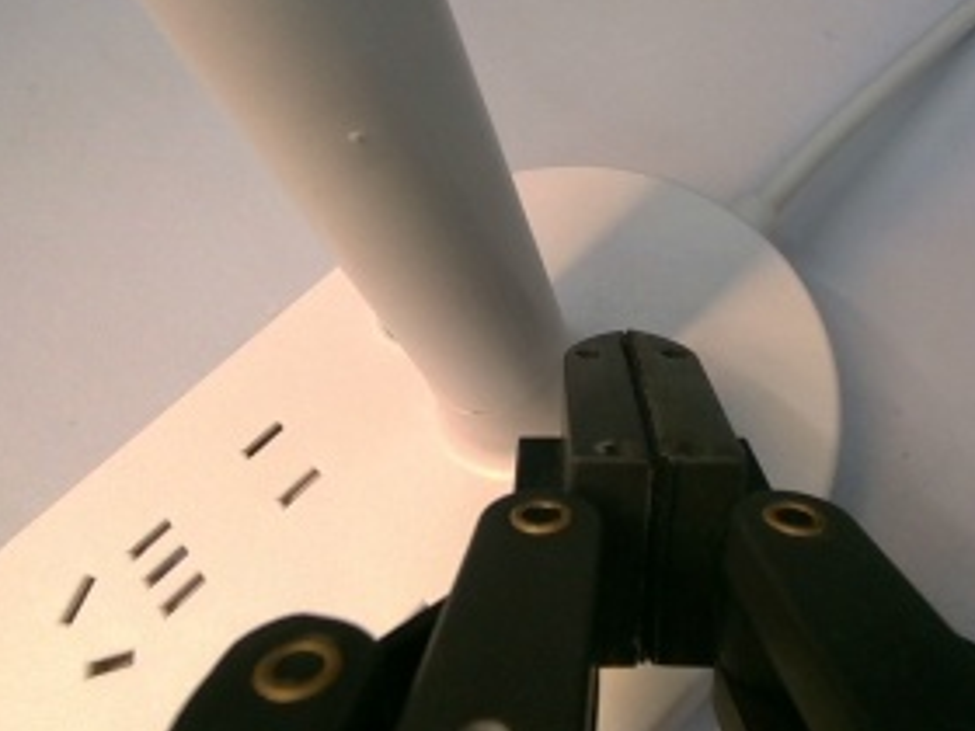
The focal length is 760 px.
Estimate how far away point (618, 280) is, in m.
0.134
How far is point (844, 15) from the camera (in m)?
0.196
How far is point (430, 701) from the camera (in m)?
0.049
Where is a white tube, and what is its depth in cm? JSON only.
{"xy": [297, 5], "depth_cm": 5.6}
